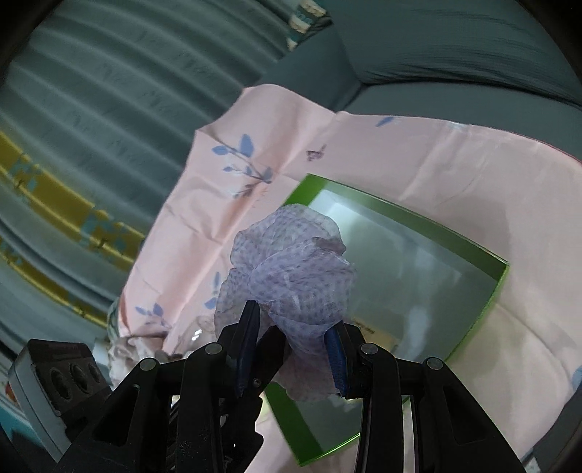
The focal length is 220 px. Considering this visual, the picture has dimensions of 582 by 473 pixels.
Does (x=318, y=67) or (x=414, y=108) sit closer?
(x=414, y=108)

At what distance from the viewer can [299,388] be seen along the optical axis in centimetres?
11.0

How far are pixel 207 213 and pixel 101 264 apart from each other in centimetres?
84.4

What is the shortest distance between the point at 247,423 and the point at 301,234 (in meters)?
0.088

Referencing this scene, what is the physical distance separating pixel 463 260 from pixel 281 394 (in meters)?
0.196

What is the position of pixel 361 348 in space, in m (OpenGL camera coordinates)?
(0.027, -0.037, -0.075)

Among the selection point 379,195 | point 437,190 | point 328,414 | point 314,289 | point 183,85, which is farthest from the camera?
point 183,85

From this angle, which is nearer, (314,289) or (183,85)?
(314,289)

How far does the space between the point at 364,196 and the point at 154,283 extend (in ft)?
2.168

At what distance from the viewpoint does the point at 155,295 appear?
620 millimetres

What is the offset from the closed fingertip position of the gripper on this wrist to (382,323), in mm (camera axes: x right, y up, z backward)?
(92, -39, -74)

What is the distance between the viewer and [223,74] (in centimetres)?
77.0

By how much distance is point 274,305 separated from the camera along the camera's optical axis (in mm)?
93

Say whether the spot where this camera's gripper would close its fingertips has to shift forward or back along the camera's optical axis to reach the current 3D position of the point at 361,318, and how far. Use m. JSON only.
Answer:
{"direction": "forward", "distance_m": 0.094}

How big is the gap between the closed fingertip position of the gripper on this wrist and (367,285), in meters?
0.138

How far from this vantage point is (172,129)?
80.9 centimetres

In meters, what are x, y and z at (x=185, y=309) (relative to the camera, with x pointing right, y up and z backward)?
(-0.313, -0.181, -0.609)

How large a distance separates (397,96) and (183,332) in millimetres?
800

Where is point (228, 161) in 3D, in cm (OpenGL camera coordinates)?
(-15.6, 22.2, -52.4)

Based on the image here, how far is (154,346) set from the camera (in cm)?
60.3

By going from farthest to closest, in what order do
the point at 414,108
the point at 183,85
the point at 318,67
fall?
the point at 183,85
the point at 318,67
the point at 414,108

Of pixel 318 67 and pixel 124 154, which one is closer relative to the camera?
pixel 318 67

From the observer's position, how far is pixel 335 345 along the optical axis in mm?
82

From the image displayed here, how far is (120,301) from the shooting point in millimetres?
630

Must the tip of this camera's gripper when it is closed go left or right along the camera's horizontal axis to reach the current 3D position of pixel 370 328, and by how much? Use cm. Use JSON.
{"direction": "right", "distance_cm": 7.1}

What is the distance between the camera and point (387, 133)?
0.341m

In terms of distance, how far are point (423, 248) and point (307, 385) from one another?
17.5 cm
